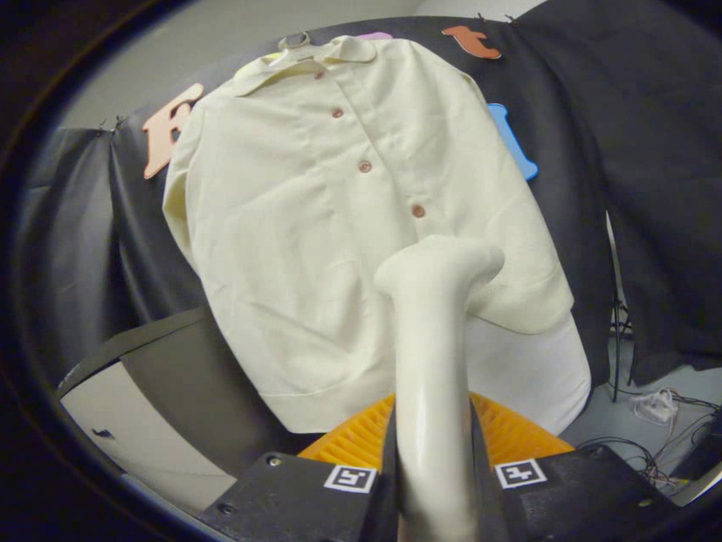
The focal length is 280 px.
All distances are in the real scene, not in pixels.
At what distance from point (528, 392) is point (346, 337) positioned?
0.730ft

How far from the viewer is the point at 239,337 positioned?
0.281m

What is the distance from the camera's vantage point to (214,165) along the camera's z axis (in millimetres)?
310

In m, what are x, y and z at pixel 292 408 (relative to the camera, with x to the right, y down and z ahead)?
(-0.089, 0.174, 0.280)

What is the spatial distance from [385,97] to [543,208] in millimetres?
575

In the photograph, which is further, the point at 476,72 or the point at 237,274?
the point at 476,72

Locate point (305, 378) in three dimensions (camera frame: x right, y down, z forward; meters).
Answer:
(-0.066, 0.128, 0.279)

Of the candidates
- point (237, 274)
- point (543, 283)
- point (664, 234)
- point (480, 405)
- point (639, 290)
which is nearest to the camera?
point (480, 405)

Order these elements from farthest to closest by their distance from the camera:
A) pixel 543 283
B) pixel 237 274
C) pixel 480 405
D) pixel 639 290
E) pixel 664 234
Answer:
pixel 639 290 > pixel 664 234 > pixel 237 274 > pixel 543 283 > pixel 480 405

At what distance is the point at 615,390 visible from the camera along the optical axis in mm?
714

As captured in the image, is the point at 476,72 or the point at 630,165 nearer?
the point at 630,165

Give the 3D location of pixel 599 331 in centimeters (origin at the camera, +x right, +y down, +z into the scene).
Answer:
(76.5, 23.1, 65.6)

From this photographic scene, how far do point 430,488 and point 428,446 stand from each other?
21 mm

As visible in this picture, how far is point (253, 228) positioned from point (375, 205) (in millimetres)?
141

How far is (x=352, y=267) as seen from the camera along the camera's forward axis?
303 mm

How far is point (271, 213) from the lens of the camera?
305 mm

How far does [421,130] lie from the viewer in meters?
0.302

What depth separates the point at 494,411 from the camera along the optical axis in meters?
0.105

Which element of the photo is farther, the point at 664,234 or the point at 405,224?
the point at 664,234

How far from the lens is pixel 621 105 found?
0.418 meters

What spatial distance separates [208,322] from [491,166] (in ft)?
1.254

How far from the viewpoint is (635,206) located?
1.647 feet

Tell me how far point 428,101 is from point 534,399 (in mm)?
459
